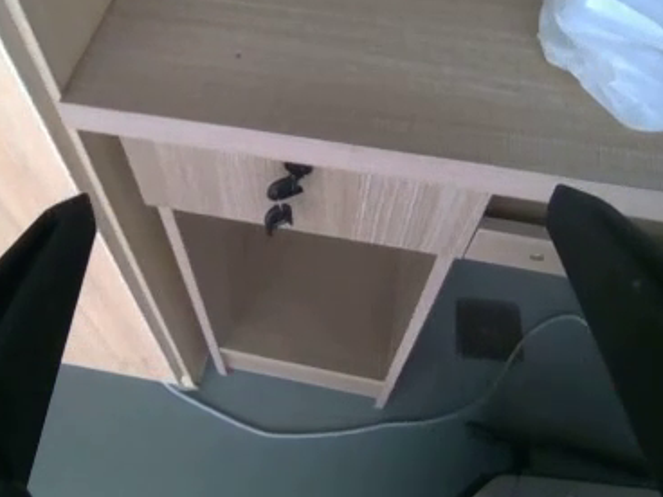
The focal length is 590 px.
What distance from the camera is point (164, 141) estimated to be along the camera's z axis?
0.40 metres

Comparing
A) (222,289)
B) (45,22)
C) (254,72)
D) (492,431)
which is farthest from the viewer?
(492,431)

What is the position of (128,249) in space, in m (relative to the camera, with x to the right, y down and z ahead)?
(-0.198, 0.001, 0.554)

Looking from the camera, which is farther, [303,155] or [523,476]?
[523,476]

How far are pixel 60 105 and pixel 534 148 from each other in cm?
31.7

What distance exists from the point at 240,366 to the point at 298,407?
116mm

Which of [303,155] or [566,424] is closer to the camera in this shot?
[303,155]

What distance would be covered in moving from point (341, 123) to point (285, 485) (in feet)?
2.24

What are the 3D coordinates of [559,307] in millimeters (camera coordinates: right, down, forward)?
(390, 101, 1080)

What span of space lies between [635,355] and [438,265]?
45.1 centimetres

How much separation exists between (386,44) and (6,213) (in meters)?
0.36

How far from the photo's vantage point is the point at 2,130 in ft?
1.29

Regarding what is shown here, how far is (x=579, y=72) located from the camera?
402 mm

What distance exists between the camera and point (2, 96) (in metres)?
0.36

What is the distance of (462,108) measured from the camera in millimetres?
403

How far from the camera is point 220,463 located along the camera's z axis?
0.91 m

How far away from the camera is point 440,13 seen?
45.0 cm

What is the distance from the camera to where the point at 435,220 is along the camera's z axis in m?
0.46

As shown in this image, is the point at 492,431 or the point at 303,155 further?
the point at 492,431

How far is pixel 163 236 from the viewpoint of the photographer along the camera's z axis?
2.044 ft

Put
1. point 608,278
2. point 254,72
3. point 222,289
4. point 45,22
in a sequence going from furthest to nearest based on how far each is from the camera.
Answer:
1. point 222,289
2. point 254,72
3. point 45,22
4. point 608,278

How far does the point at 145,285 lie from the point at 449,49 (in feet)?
1.28

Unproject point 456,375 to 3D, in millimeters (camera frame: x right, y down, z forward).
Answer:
(200, 208, 1005)
